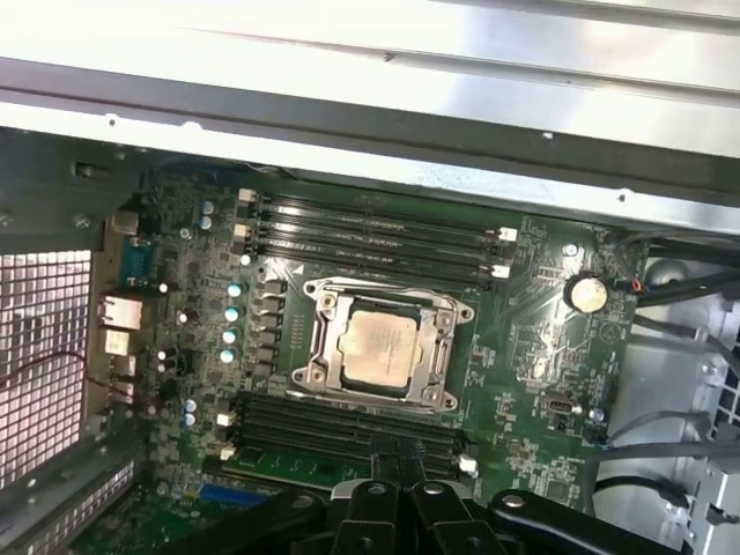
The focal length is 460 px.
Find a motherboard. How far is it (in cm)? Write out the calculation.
Pixel: (317, 318)
Opposite edges: (103, 331), (608, 415)
Size in the image = √((608 - 103)² + (415 - 331)²) = 512 px
Actual size ≈ 30.6 cm
Depth = focal length · actual size / size in the image = 460 · 30.6 / 512 = 27.5 cm
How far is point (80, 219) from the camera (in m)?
0.213
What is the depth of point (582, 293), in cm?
26.3
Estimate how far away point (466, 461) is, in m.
0.267
